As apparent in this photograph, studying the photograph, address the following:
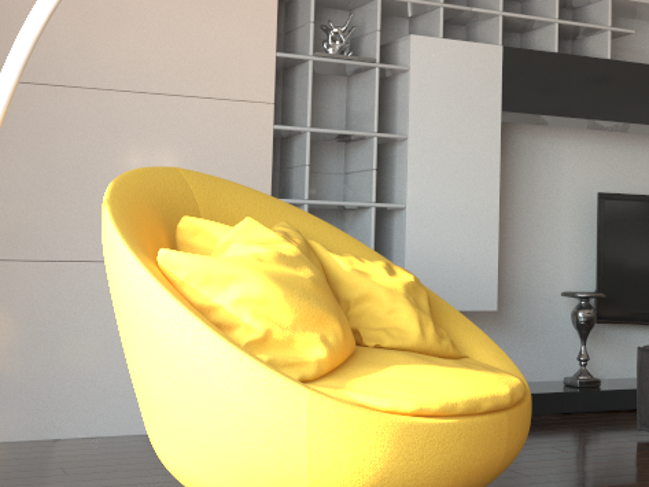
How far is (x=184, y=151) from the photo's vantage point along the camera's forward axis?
5.21 meters

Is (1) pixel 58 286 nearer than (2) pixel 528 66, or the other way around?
(1) pixel 58 286

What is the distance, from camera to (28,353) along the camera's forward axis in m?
4.99

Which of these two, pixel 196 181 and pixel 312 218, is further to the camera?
pixel 312 218

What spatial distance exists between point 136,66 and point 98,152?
1.28ft

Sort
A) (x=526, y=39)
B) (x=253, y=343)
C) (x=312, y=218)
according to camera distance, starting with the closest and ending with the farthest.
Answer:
1. (x=253, y=343)
2. (x=312, y=218)
3. (x=526, y=39)

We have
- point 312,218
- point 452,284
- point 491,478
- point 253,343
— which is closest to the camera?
point 253,343

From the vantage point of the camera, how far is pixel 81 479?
4.15 metres

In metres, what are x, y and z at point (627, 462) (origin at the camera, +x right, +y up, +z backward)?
(1.11, -0.81, -4.37)

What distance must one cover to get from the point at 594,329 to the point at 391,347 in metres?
2.99

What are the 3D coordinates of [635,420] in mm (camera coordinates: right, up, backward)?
(1449, -835, -5555)

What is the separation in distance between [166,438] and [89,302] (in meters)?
2.03

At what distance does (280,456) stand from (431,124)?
2.96m

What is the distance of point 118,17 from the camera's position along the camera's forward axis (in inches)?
201

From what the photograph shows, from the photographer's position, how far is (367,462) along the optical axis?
9.65 ft

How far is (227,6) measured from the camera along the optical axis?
5274 mm

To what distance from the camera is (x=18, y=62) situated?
10.0ft

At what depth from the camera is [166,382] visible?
3.03 m

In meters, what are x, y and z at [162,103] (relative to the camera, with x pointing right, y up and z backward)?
(-0.66, 0.58, -5.18)

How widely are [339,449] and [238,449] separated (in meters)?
0.24

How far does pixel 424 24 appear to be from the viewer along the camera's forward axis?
580 cm

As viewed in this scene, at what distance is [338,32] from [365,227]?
90 centimetres

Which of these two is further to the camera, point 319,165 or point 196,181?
point 319,165
